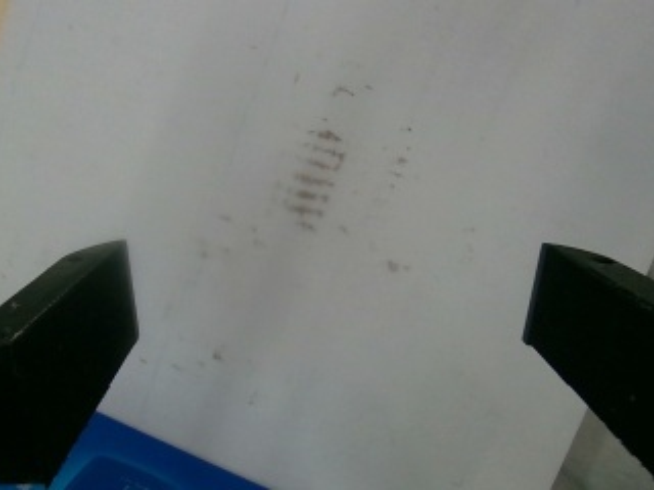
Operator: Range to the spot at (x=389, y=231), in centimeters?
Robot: 32.0 centimeters.
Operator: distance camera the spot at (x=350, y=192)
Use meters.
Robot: 0.319 meters.
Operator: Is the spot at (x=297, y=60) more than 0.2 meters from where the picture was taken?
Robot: Yes.
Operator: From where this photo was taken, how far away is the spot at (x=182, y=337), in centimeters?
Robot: 32.2 centimeters.
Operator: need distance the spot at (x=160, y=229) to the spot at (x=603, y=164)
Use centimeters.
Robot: 31.4 centimeters.
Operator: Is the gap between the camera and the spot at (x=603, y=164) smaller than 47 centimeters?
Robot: Yes.
